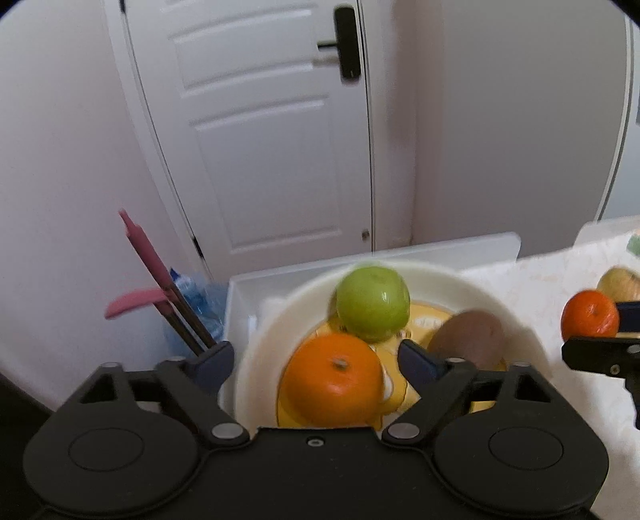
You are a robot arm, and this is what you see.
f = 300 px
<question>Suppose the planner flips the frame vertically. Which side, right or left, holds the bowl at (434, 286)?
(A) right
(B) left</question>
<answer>(A)</answer>
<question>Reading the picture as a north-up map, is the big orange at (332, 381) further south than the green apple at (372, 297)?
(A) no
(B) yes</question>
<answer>(B)</answer>
